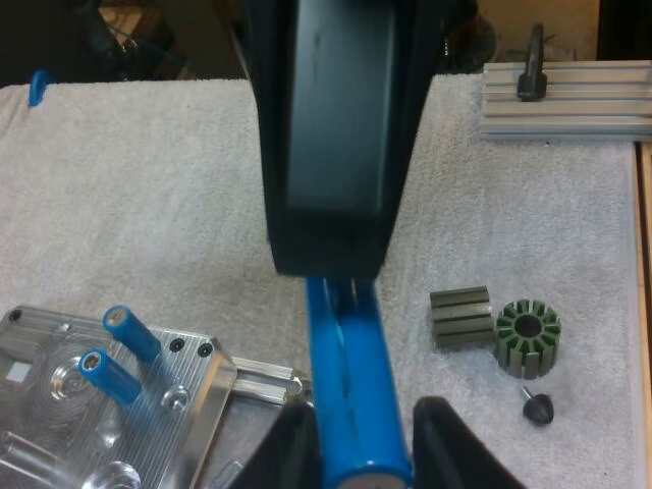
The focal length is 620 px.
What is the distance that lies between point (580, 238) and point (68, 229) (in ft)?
1.497

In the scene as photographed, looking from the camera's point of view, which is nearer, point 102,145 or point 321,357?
point 321,357

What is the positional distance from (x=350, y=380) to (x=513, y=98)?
1.640 feet

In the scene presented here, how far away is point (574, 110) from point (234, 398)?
1.207 ft

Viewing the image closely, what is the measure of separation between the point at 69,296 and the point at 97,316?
39 mm

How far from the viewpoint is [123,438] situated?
395 mm

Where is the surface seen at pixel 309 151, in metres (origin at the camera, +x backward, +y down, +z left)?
(-0.133, -0.022, 0.006)

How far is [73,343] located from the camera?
44.5cm

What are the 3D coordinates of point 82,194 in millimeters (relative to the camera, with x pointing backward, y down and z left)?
(-619, -61, 254)

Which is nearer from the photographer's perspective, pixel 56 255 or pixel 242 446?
pixel 242 446

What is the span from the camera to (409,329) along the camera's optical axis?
1.513ft

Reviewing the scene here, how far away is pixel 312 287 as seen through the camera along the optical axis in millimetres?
131

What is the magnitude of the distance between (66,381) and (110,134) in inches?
12.70

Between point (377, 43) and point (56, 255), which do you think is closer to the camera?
point (377, 43)

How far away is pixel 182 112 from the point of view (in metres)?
0.660

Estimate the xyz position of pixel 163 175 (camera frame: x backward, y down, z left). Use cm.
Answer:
(-61.0, -7.9, 17.1)

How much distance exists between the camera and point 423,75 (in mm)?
136

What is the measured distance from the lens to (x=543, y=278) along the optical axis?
18.20 inches

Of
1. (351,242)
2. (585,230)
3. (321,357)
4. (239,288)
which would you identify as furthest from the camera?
(239,288)

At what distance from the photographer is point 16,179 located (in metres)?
0.652

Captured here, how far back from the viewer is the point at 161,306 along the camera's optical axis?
1.708ft

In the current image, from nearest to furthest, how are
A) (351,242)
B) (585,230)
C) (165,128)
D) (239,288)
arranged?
(351,242)
(585,230)
(239,288)
(165,128)

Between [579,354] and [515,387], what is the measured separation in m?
0.049
